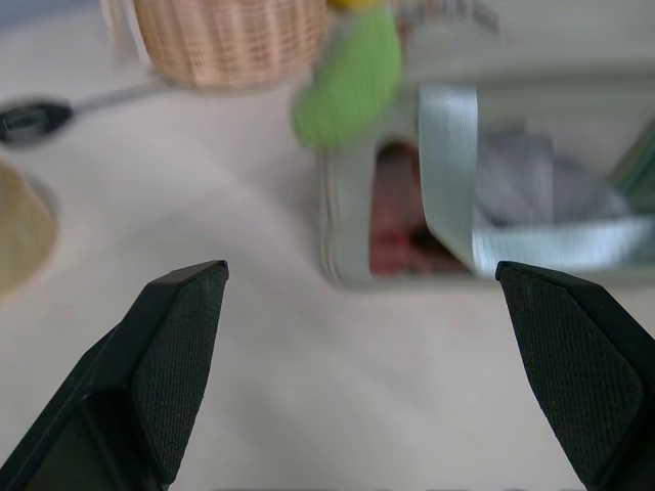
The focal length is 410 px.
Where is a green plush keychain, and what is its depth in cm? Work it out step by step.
Location: (353, 89)
Opposite edges: (312, 147), (395, 28)
Apparent size = √((395 − 312)² + (147 − 28)²) = 145 px
True size ≈ 6.0 cm
Distance from the camera = focal length × true size / apparent size = 410 × 6.0 / 145 = 17.0 cm
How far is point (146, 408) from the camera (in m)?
0.06
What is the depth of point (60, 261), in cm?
28.9
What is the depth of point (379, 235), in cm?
22.7
